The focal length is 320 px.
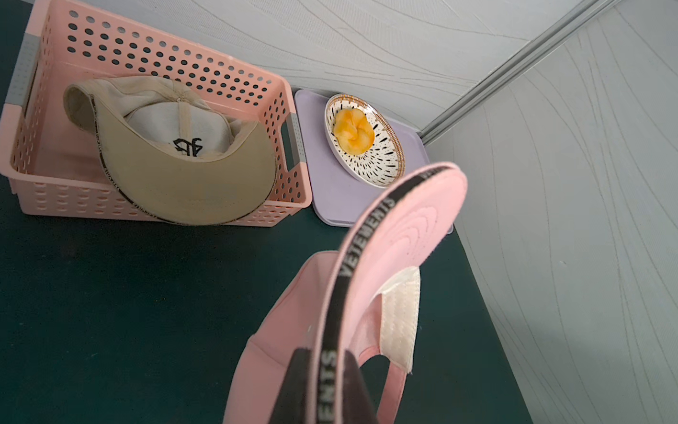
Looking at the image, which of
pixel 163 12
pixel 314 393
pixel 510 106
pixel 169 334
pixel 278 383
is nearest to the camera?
pixel 314 393

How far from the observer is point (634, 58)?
0.584 m

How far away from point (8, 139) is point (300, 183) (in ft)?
0.910

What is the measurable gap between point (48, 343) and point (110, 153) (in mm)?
160

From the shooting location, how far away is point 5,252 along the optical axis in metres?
0.272

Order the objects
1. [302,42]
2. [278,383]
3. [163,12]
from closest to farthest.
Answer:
[278,383], [163,12], [302,42]

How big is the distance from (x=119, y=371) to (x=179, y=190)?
16.1 cm

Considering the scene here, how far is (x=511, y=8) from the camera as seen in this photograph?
1.949 ft

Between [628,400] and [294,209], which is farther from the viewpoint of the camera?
[628,400]

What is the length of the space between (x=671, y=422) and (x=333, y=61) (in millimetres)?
774

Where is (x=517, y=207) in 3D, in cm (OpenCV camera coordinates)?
(38.8, -1.3, 72.4)

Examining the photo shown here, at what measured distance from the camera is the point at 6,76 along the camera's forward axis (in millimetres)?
319

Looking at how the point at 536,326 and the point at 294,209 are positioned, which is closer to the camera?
the point at 294,209

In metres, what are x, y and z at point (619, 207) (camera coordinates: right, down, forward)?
(0.496, -0.011, 0.597)

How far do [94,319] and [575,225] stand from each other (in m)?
0.767

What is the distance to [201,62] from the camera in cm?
40.9

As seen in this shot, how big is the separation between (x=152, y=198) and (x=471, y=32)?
2.076ft

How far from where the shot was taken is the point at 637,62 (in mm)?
582

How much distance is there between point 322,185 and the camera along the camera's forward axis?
54.4 centimetres

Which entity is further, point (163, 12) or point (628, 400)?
point (628, 400)

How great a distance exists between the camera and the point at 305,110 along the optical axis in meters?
0.596

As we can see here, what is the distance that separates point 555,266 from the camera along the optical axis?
2.188ft

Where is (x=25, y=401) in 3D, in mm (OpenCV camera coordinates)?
(-244, 137, 250)
